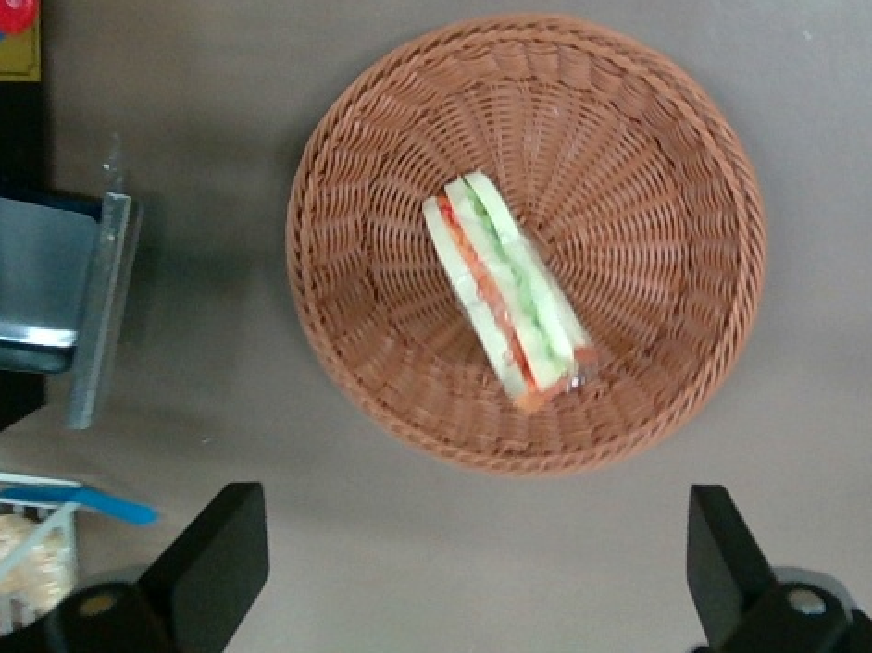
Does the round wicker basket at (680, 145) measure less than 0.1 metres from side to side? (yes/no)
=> No
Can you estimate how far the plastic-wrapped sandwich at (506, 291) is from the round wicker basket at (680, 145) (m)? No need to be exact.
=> Approx. 0.14 metres
